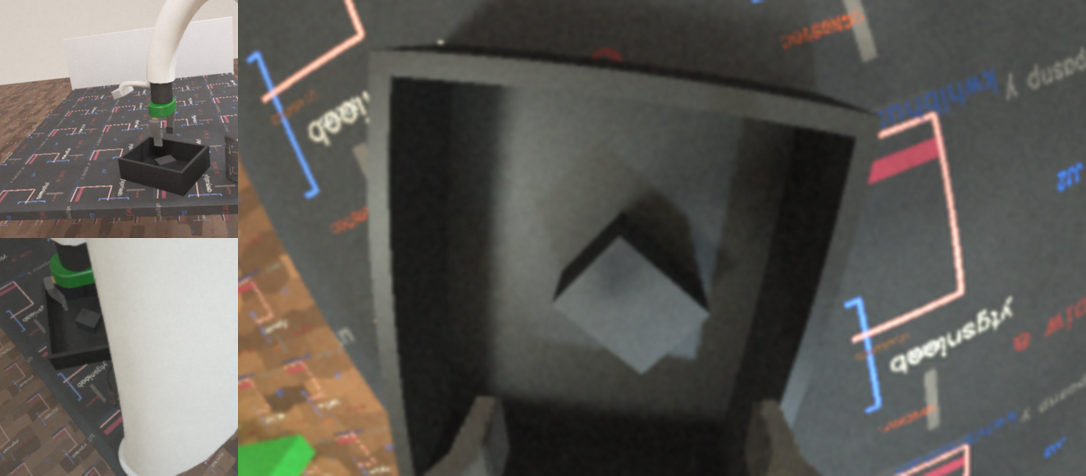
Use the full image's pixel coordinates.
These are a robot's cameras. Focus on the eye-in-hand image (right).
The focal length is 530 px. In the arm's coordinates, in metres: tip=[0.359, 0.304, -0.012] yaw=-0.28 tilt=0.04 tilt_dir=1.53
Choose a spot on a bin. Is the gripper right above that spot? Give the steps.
Bin: pixel (534, 205)
Going straight down, the gripper lands at: (630, 320)
Offset right in the image ≈ -0.042 m
Offset up in the image ≈ 0.038 m
Image right, in the arm's axes = (cos(yaw), sin(yaw)) = (cos(-0.28), sin(-0.28)) = (0.961, -0.276)
Image up, in the arm's axes = (-sin(yaw), cos(yaw)) = (0.276, 0.961)
Move = offset right × image right + offset up × image up = -0.042 × (0.961, -0.276) + 0.038 × (0.276, 0.961) = (-0.030, 0.048) m
Target = tip + move = (0.359, 0.304) + (-0.030, 0.048) = (0.329, 0.352) m
Length of the move = √((-0.030)² + 0.048²) = 0.057 m
Lined up (within 0.02 m)? 0.057 ≥ 0.02, so no
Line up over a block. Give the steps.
Block: pixel (631, 295)
Going straight down, the gripper lands at: (630, 320)
Offset right in the image ≈ 0.001 m
Offset up in the image ≈ 0.012 m
Image right, in the arm's axes = (cos(yaw), sin(yaw)) = (cos(-0.28), sin(-0.28)) = (0.961, -0.276)
Image up, in the arm's axes = (-sin(yaw), cos(yaw)) = (0.276, 0.961)
Move = offset right × image right + offset up × image up = 0.001 × (0.961, -0.276) + 0.012 × (0.276, 0.961) = (0.004, 0.011) m
Target = tip + move = (0.359, 0.304) + (0.004, 0.011) = (0.363, 0.315) m
Length of the move = √(0.004² + 0.011²) = 0.012 m
Lined up before the move (within 0.02 m)? 0.012 < 0.02, so yes
